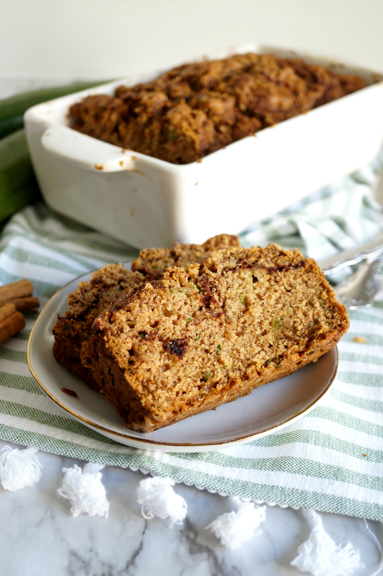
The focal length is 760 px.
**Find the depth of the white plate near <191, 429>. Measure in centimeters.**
35.0 cm

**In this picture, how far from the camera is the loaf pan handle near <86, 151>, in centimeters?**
43.6 cm

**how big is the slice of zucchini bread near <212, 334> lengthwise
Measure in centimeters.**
12.0 cm

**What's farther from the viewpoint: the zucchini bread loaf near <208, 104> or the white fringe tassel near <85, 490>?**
the zucchini bread loaf

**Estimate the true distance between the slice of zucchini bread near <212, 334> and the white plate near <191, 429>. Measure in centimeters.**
4.8 cm

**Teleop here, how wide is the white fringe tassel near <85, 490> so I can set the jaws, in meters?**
0.024 m

